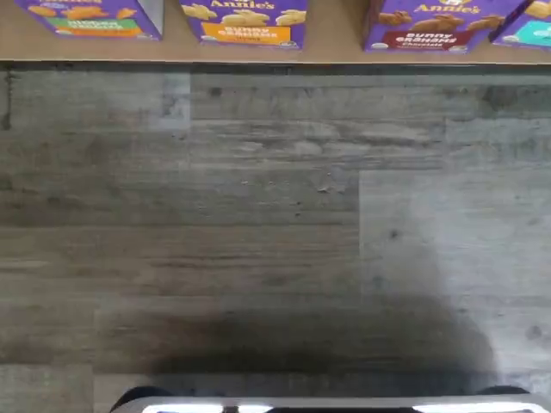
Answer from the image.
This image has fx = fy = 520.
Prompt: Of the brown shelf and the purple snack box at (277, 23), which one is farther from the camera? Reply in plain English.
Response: Of the purple snack box at (277, 23) and the brown shelf, the more remote from the camera is the brown shelf.

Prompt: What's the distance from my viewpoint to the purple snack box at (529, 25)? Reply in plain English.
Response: The depth of the purple snack box at (529, 25) is 24.1 in.

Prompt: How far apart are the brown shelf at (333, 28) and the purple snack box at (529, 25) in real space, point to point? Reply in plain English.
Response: In the real scene, the brown shelf at (333, 28) and the purple snack box at (529, 25) are separated by 9.4 in, point to point.

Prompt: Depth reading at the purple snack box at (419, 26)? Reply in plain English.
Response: The depth of the purple snack box at (419, 26) is 23.4 in.

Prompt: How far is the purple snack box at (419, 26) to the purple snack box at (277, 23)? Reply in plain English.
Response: From the purple snack box at (419, 26) to the purple snack box at (277, 23) it is 6.4 in.

